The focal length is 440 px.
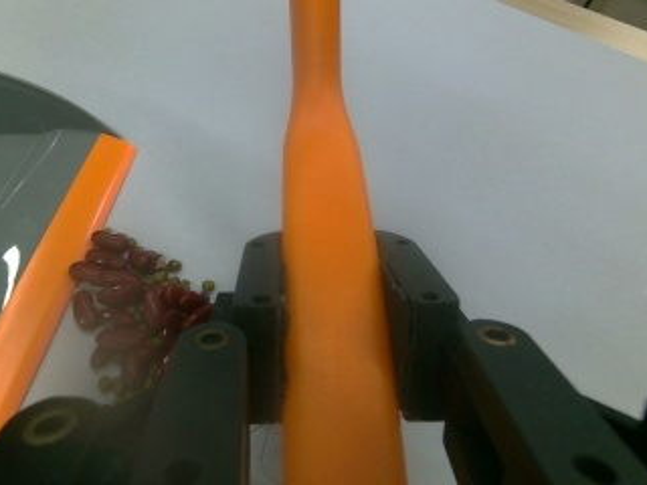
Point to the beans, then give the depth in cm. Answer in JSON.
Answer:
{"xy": [126, 304], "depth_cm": 14.8}

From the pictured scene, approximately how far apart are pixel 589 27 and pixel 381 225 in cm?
30.9

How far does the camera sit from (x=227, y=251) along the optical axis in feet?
0.57

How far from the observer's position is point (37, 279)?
0.496ft

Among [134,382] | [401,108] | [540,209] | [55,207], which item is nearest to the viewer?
[134,382]

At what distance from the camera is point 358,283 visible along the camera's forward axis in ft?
0.30

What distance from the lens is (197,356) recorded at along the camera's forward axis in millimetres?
66

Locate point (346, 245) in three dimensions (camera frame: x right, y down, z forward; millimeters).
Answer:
(5, 1, 97)

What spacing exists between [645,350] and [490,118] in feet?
0.44

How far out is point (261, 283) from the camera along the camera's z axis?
0.09 meters

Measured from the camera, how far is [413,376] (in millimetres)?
80

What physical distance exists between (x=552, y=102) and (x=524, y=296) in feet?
0.47

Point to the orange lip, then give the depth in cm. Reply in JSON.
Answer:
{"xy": [35, 304], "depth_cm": 14.6}

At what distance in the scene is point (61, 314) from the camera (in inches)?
5.75

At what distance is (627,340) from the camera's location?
18.0 cm

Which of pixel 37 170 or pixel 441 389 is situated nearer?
pixel 441 389

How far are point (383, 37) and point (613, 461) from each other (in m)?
0.28

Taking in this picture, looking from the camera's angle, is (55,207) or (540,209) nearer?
(55,207)

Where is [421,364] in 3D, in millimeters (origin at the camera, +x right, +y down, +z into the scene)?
(17, 22, 79)

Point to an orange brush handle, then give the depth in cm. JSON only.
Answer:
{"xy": [328, 294], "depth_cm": 9.1}
